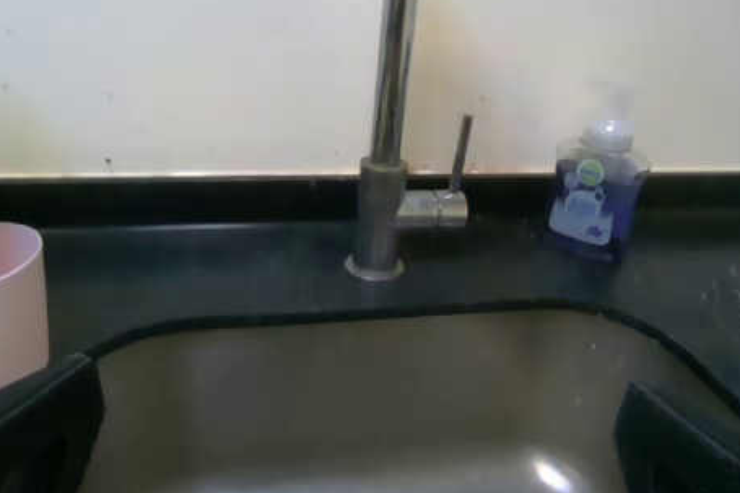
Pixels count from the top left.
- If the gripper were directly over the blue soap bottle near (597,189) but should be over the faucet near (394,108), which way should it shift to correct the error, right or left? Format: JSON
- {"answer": "left"}
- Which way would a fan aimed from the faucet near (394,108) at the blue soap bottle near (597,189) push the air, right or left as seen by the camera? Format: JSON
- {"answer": "right"}
